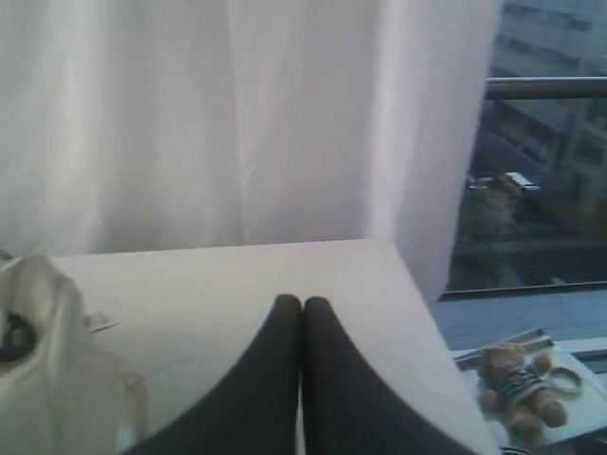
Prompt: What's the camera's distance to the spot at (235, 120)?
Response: 0.796 m

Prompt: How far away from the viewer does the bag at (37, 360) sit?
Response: 0.347 m

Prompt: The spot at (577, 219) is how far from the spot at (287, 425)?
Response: 3.103 m

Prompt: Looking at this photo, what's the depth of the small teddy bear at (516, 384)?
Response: 1.467 m

